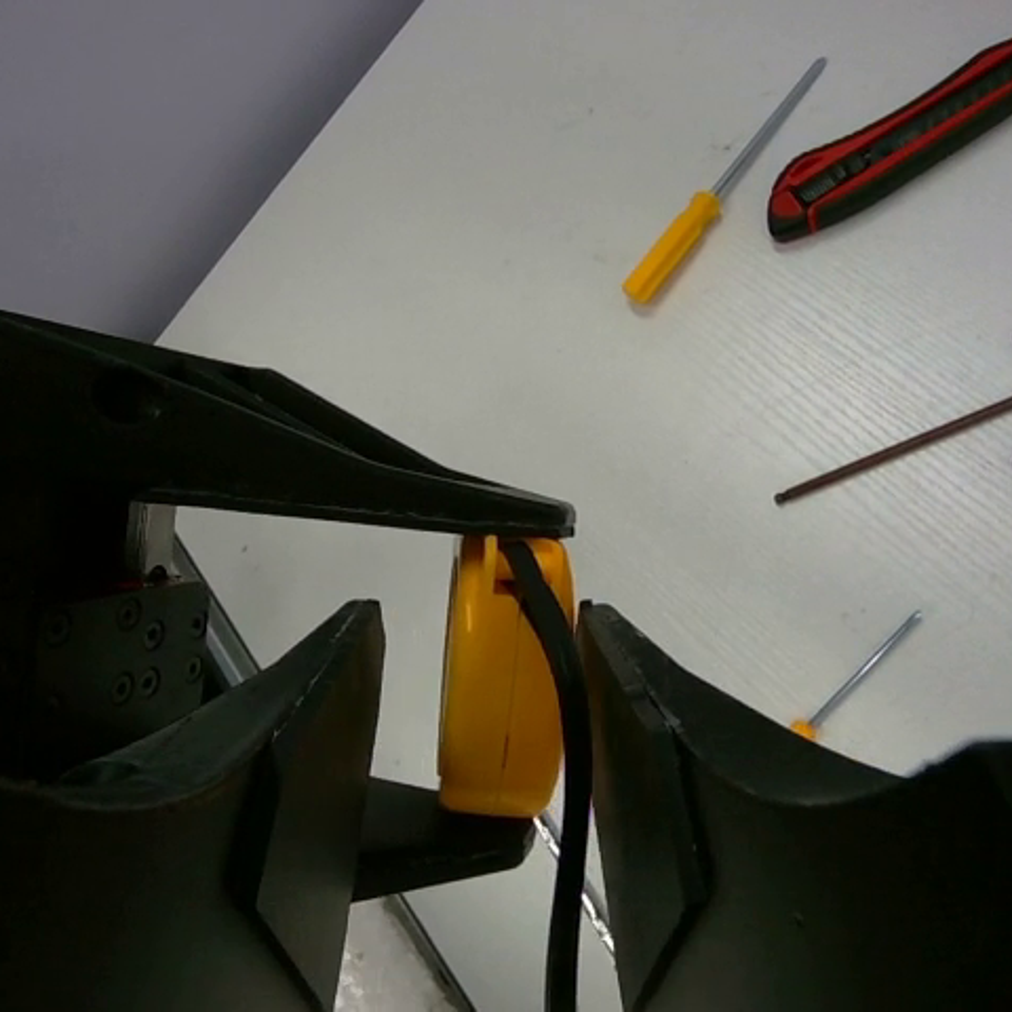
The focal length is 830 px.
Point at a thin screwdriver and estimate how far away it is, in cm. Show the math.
Location: (686, 230)
Edge pixels: (631, 299), (825, 59)
Size in the image = √((825 − 631)² + (299 − 59)²) = 309 px
True size ≈ 16.5 cm
Depth = focal length × true size ÷ size in the image = 830 × 16.5 ÷ 309 = 44.3 cm
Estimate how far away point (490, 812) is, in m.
0.149
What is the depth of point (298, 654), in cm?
11.3
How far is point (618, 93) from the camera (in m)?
0.499
